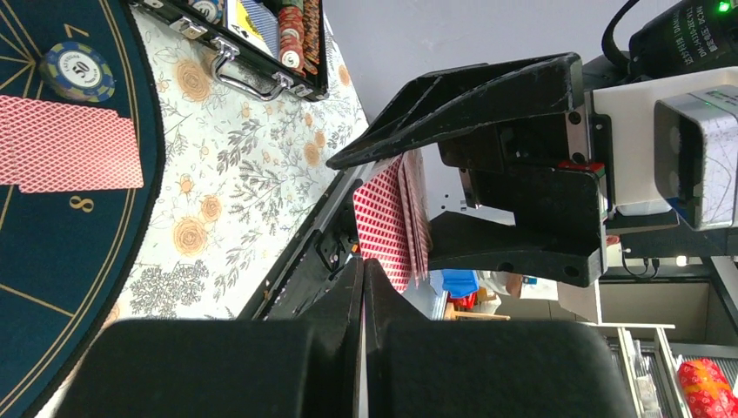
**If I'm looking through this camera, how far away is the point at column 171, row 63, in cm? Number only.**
38.8

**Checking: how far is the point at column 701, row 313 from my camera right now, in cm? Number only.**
373.4

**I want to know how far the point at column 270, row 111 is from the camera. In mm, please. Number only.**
520

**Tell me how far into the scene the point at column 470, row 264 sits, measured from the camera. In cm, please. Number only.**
21.2

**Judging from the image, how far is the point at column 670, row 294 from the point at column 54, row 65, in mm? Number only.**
5090

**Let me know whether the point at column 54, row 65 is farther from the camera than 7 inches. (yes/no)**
Yes

